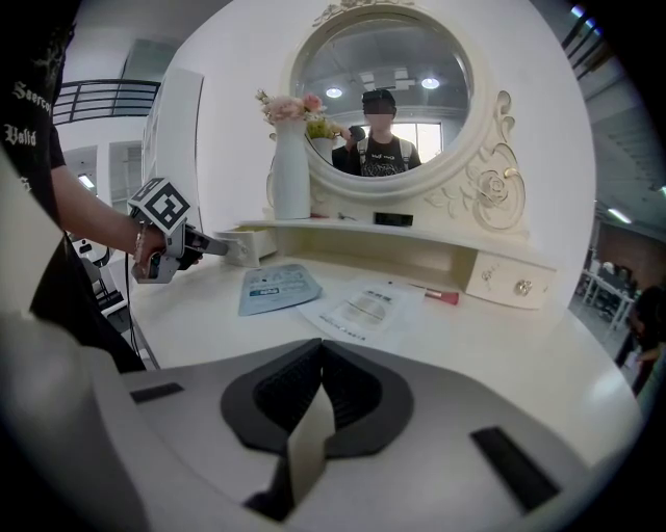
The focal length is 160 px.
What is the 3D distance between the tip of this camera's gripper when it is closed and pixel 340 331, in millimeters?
52

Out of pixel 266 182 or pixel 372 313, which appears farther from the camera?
pixel 266 182

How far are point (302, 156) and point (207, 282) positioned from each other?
333mm

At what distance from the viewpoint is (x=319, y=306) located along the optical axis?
0.626 ft

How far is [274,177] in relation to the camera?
0.32m

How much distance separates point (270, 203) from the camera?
45.6 cm

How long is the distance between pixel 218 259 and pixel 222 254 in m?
0.11

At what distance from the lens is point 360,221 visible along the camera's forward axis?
0.30m

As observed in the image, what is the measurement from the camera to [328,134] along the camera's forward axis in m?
0.38

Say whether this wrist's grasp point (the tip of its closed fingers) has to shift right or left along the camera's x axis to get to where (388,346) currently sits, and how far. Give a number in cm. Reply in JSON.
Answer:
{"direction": "right", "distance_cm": 6.4}

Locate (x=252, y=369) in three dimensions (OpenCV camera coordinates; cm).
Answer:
(-3.7, 5.0, 6.4)

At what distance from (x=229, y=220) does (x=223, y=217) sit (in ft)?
0.22

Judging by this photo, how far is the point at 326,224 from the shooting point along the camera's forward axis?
10.84 inches

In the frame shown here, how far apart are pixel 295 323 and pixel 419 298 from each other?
0.17 metres

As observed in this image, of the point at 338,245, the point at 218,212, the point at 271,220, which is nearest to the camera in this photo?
the point at 271,220

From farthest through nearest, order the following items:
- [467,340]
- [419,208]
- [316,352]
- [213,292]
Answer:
[419,208]
[213,292]
[467,340]
[316,352]

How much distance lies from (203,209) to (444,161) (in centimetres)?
111.1

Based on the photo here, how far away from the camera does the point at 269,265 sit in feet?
1.04

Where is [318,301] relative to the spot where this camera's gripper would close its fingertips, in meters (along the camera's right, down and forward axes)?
(-0.006, -0.006, 0.094)

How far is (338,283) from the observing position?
0.25m

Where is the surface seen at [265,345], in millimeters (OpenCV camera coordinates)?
(-61, 77, 137)

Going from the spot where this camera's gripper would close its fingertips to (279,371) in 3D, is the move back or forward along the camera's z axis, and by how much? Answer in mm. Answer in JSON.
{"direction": "back", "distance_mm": 42}

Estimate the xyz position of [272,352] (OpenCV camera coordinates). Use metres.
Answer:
(-0.033, 0.050, 0.081)

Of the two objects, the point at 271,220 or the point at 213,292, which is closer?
the point at 213,292

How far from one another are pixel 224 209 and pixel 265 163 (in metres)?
0.36

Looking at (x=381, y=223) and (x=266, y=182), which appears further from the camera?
(x=266, y=182)

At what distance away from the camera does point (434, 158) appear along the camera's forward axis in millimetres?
239
